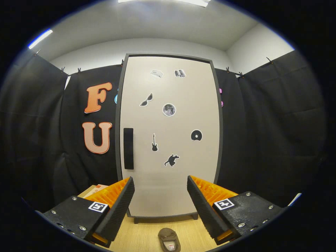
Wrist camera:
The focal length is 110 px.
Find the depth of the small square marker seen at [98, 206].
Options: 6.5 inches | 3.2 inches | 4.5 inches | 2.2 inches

2.2 inches

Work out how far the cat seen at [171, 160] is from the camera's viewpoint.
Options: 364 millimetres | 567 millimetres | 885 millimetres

364 millimetres

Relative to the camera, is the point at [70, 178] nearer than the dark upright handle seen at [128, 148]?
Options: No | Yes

No

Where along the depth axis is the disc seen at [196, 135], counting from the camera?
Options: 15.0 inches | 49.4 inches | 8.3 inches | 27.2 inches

15.0 inches

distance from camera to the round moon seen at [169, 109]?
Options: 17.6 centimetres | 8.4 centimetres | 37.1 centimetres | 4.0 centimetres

37.1 centimetres

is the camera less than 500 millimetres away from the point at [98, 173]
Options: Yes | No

No

